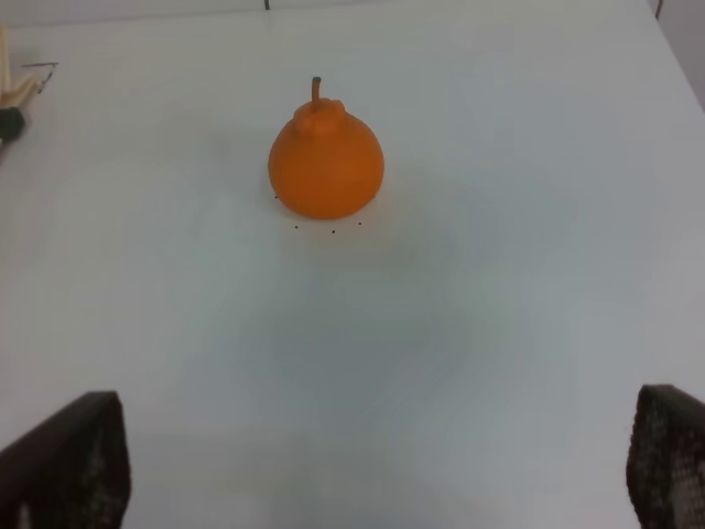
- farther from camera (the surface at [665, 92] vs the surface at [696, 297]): The surface at [665, 92]
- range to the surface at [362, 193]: 18 inches
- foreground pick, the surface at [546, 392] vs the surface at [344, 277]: The surface at [546, 392]
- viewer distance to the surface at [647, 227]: 17 inches
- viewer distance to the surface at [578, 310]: 16 inches
